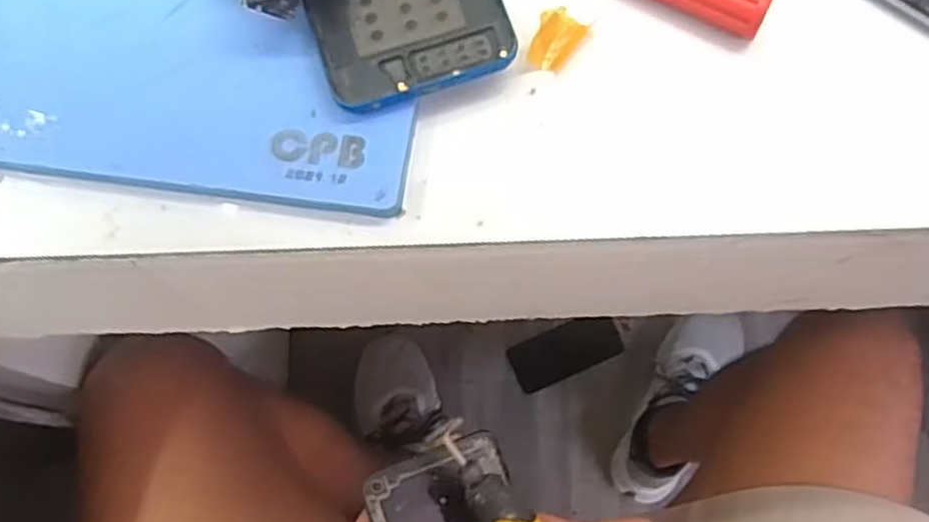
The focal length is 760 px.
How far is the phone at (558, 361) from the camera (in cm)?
105.8
